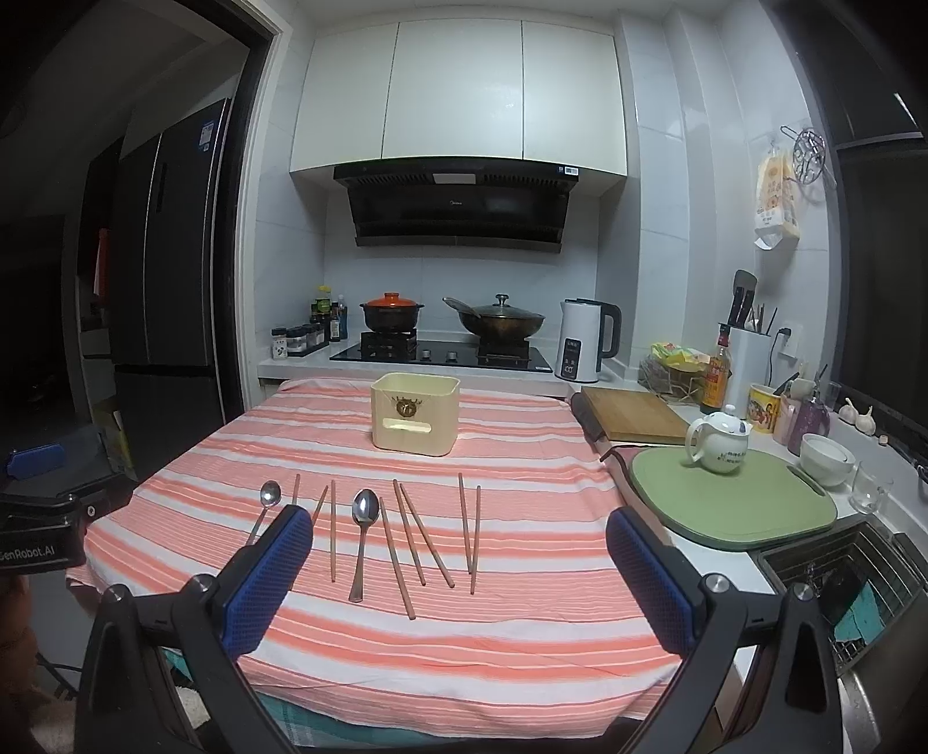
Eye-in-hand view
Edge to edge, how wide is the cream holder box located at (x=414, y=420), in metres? 0.169 m
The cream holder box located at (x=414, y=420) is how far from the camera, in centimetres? 66.6 cm
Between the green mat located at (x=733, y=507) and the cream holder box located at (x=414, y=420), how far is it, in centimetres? 56.6 cm
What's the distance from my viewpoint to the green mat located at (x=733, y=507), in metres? 0.379 m
